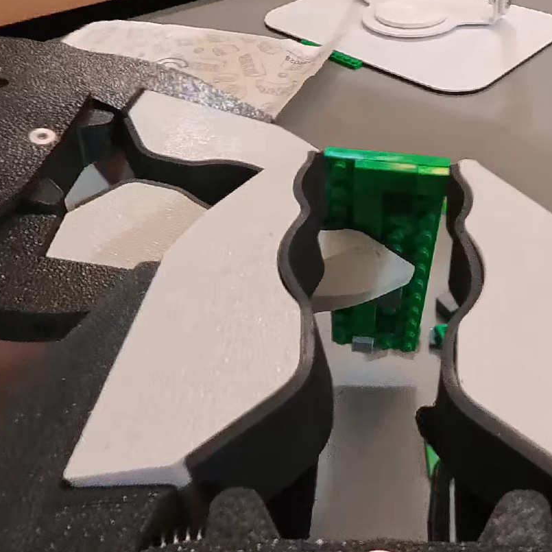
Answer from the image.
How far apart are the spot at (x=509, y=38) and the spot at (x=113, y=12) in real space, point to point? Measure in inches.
14.2 inches
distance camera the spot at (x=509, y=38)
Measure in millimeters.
393 millimeters
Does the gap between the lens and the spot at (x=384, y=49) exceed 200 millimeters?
yes
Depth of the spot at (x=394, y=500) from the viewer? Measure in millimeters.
186 millimeters
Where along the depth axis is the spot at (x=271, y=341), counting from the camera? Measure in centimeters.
8.2 centimeters
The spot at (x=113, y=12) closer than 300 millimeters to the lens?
no
